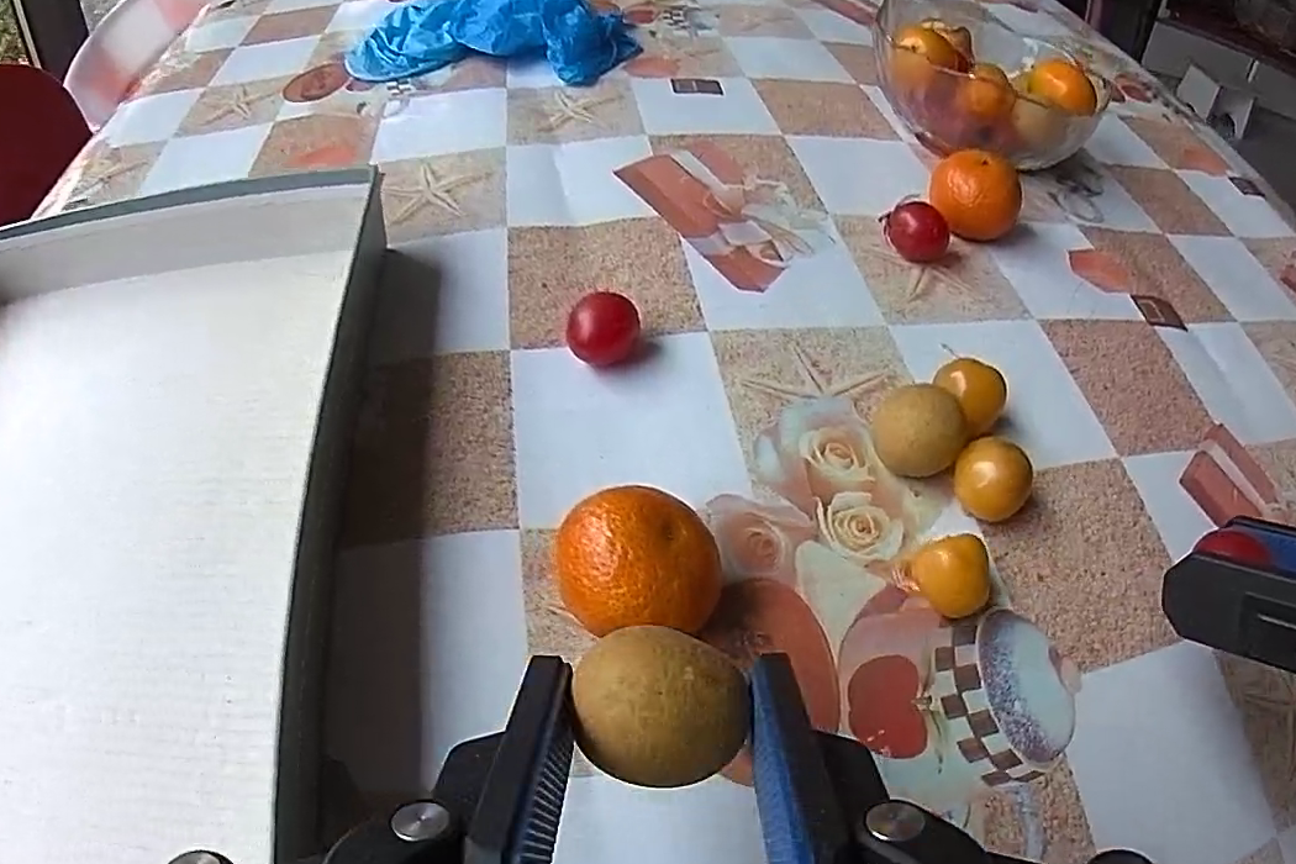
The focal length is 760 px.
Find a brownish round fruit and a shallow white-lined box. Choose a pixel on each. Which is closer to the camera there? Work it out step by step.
Brownish round fruit: pixel (660, 707), depth ≈ 10.4 cm
Shallow white-lined box: pixel (74, 528), depth ≈ 17.5 cm
Compare the depths: 10.4 < 17.5
Closer: brownish round fruit
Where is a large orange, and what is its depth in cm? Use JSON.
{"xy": [638, 559], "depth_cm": 15.5}
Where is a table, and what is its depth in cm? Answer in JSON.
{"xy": [1086, 331], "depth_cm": 25.4}
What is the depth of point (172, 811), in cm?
13.6
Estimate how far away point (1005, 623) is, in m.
0.18
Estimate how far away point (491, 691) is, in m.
0.17
